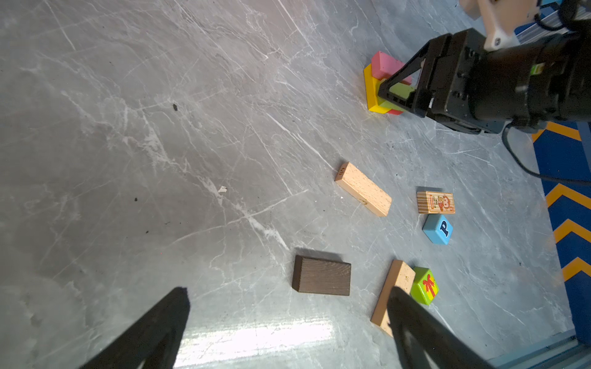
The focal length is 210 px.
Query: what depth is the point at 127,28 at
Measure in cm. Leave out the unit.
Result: 18.8
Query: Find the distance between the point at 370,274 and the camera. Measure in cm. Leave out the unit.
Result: 24.6
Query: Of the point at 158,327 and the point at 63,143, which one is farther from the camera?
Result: point at 63,143
